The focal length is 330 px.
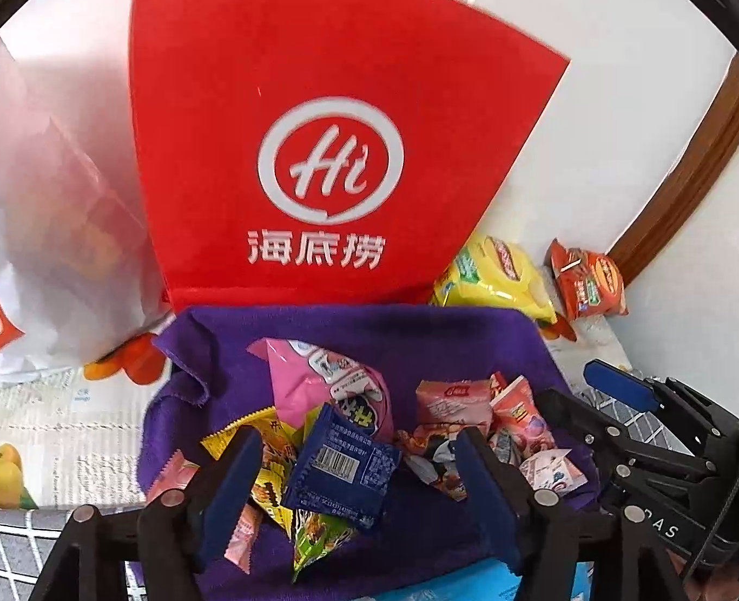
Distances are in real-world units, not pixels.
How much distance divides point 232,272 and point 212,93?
0.424ft

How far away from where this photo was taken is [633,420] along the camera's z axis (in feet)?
1.040

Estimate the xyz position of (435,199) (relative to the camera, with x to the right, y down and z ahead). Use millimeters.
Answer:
(43, -68, 212)

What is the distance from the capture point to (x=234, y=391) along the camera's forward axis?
0.227 metres

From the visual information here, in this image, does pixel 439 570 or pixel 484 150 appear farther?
pixel 484 150

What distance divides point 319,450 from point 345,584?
8.7 centimetres

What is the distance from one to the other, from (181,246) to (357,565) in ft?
0.773

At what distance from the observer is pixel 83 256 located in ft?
0.511

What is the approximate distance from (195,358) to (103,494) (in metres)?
0.126

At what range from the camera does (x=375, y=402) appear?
0.557 feet

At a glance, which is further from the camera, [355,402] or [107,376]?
[107,376]

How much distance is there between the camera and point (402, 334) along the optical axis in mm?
294

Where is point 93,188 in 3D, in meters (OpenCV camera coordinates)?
(-0.189, -0.087, 0.163)

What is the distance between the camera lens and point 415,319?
0.955ft

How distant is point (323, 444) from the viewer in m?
0.141

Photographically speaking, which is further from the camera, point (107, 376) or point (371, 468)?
point (107, 376)

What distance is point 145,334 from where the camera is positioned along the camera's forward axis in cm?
24.0

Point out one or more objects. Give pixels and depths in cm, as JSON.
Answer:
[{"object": "dark-blue foil packet", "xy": [341, 464], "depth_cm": 13.9}, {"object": "purple cloth", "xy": [419, 332], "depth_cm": 29.8}]
